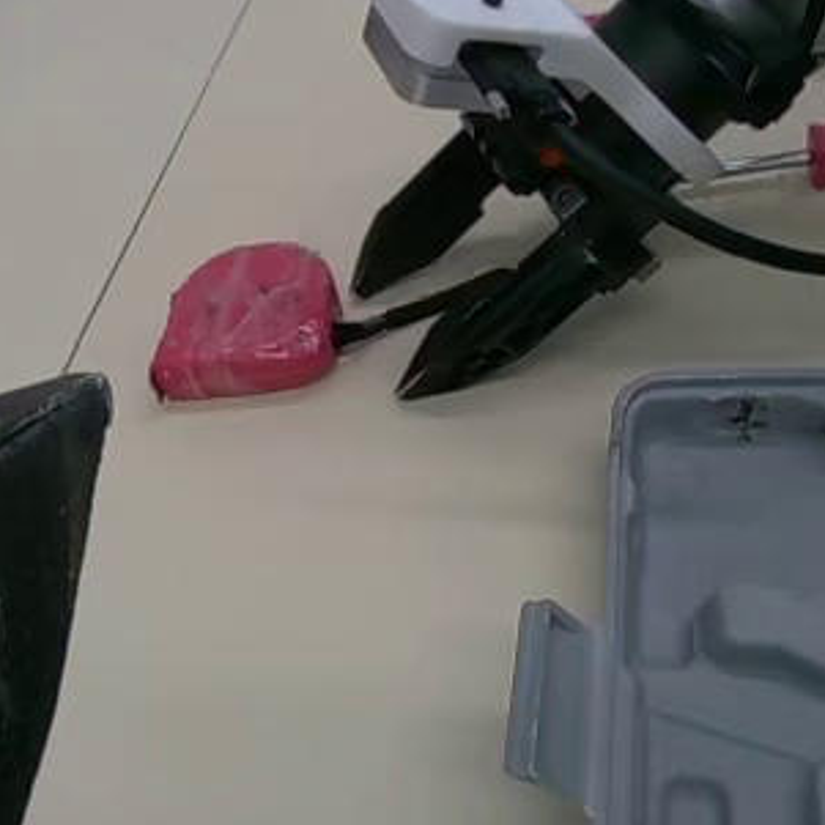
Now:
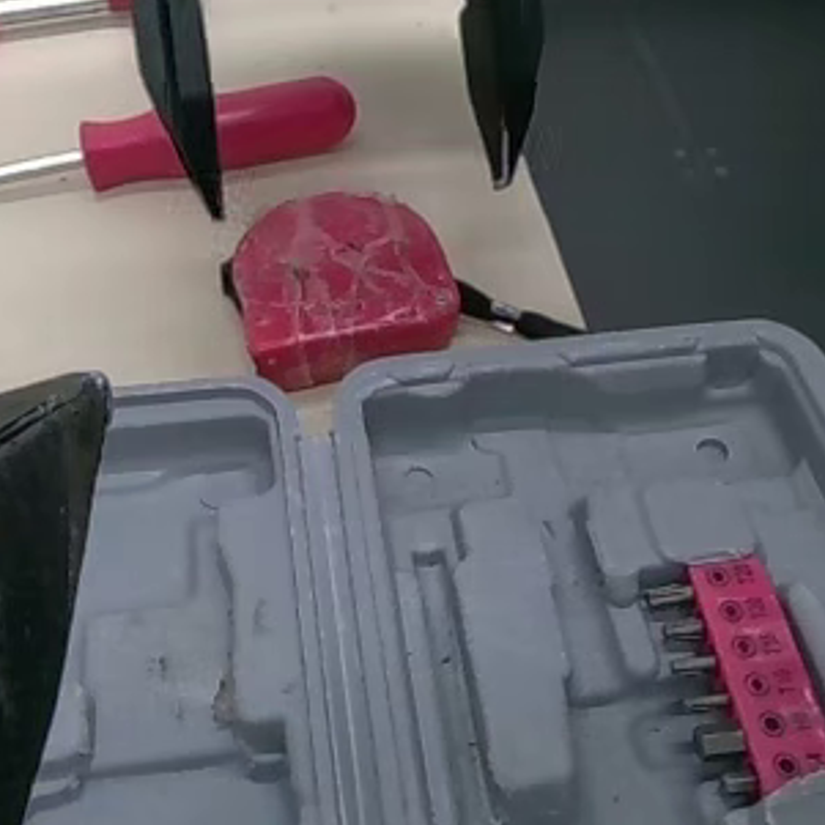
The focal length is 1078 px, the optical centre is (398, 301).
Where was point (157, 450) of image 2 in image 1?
out of view
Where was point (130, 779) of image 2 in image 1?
out of view
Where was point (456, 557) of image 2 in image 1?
out of view
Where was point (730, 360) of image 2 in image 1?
out of view
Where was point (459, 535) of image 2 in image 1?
out of view
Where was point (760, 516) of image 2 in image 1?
out of view
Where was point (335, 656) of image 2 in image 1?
out of view
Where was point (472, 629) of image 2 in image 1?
out of view
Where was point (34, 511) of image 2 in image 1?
on the gripper
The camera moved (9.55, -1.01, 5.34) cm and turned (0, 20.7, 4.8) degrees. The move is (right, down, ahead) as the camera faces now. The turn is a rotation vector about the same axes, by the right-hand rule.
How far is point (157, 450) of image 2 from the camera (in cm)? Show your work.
In image 1: out of view, so can't triangulate
Depth ≈ 25.2 cm
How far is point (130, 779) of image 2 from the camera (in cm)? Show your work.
In image 1: out of view, so can't triangulate
Depth ≈ 20.3 cm
